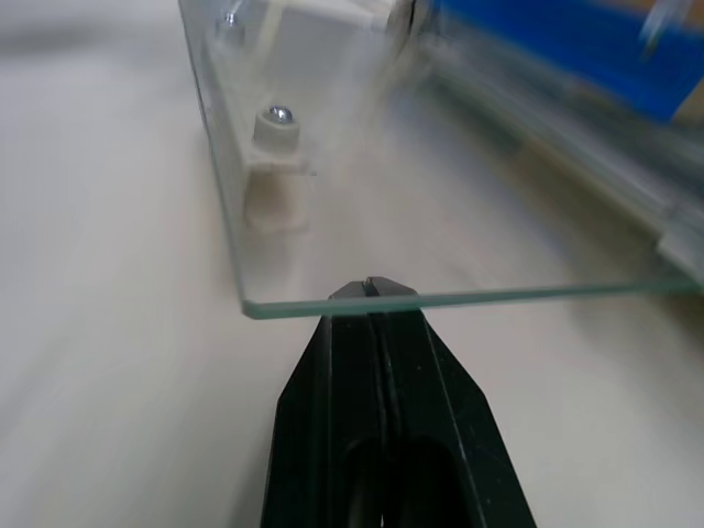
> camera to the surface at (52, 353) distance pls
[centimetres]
12.6 cm
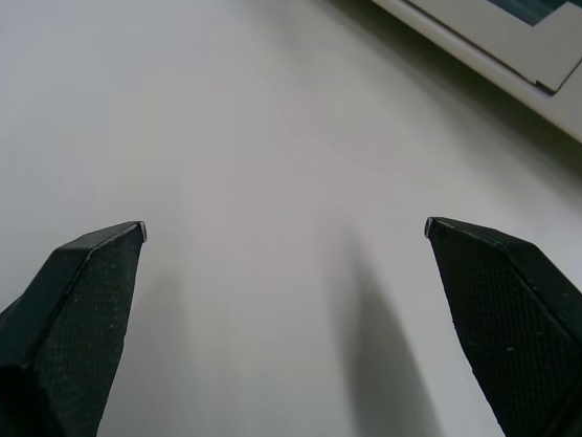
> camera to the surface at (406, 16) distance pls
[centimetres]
20.7 cm
